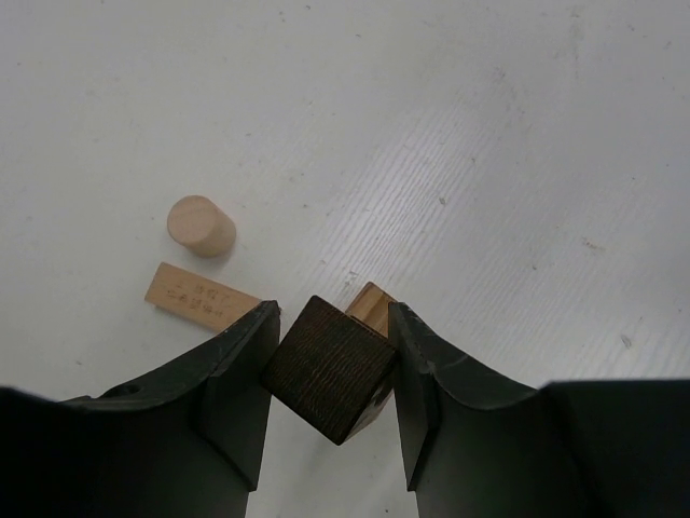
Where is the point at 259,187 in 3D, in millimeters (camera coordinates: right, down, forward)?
(-55, -48, 263)

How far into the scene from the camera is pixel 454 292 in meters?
0.236

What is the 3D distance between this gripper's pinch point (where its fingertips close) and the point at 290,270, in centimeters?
10.4

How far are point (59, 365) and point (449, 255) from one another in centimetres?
24.0

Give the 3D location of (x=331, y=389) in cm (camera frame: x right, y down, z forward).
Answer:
(-0.4, 3.3, 11.3)

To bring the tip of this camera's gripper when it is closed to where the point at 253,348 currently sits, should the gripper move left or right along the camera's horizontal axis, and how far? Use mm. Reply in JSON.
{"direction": "left", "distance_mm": 19}

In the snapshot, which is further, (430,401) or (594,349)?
(594,349)

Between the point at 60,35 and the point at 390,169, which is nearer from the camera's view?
the point at 390,169

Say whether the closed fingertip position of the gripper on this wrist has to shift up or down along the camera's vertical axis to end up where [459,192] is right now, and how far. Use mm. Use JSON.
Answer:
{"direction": "up", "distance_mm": 59}

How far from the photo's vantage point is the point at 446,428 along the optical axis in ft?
0.211

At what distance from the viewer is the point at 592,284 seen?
0.754 feet

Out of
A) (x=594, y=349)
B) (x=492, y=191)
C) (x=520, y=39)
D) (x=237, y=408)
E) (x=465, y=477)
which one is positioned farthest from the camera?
(x=520, y=39)

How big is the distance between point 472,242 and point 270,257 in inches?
4.68

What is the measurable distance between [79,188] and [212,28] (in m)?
0.143

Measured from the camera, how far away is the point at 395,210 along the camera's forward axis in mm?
251

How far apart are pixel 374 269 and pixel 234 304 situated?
0.081m

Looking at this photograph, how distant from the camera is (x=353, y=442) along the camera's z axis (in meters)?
0.224

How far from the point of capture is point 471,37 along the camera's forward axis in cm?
27.2

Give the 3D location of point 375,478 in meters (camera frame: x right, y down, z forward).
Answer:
(0.014, 0.111, 0.219)

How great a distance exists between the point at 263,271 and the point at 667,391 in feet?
0.755

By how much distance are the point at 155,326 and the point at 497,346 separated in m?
0.196

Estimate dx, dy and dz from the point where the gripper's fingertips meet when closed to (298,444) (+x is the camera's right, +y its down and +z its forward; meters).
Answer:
(-0.021, 0.080, 0.077)

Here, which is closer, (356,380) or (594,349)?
(356,380)

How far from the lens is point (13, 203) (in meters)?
0.278

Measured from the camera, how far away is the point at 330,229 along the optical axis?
252 mm

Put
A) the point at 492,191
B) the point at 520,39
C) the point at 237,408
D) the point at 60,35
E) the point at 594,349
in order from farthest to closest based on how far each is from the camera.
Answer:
the point at 60,35 > the point at 520,39 > the point at 492,191 > the point at 594,349 > the point at 237,408

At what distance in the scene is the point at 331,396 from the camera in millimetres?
112
